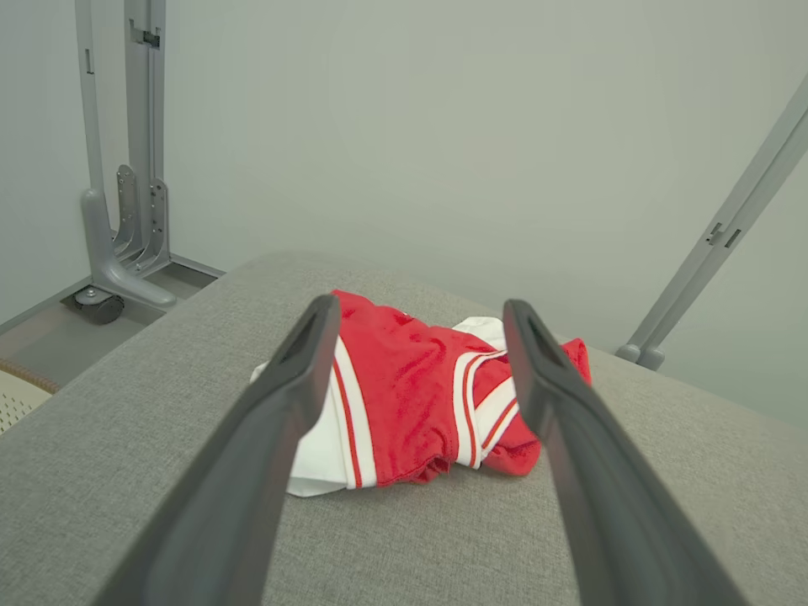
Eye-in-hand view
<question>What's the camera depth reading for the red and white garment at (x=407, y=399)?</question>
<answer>Estimated at 26.1 cm.</answer>
